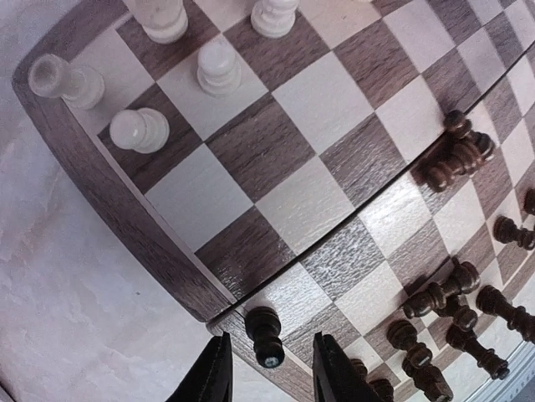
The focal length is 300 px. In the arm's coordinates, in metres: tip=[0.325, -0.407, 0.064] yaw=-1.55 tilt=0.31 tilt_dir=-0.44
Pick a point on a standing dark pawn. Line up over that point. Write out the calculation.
Standing dark pawn: pixel (264, 333)
Going straight down, the gripper lands at: (268, 334)
Offset right in the picture: about -0.001 m
Offset up in the picture: about -0.003 m
Picture right, in the arm's axes = (cos(yaw), sin(yaw)) = (cos(-1.55), sin(-1.55)) = (0.021, -1.000)
Picture up, in the arm's axes = (-sin(yaw), cos(yaw)) = (1.000, 0.021)
Move = offset right * picture right + offset up * picture up = -0.001 * (0.021, -1.000) + (-0.003) * (1.000, 0.021) = (-0.003, 0.001) m
Target = tip + move = (0.325, -0.407) + (-0.003, 0.001) = (0.322, -0.406) m
Distance to move = sqrt((-0.003)^2 + 0.001^2) = 0.003 m
Lined up already (within 0.02 m)? 0.003 < 0.02, so yes
